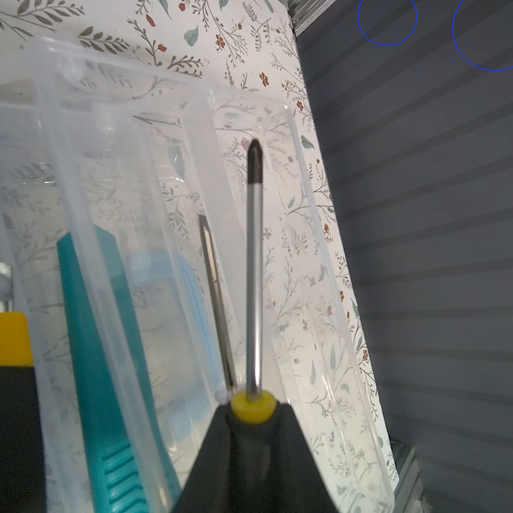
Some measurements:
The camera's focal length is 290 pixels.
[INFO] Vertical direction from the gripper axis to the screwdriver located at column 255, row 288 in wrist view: Up.
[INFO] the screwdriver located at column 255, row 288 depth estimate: 8.2 cm.
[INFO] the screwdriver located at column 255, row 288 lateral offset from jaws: Right 0.2 cm.
